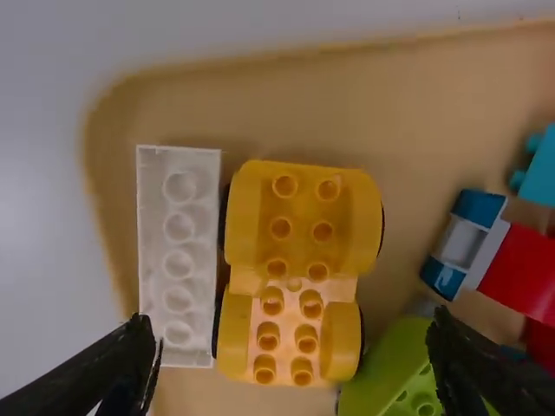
Measure the width of the long white block at [179, 251] from the image. 1.3 inches.
How far does the yellow wheeled block at [304, 212] lie from the point of view of this shot? 5.0 inches.
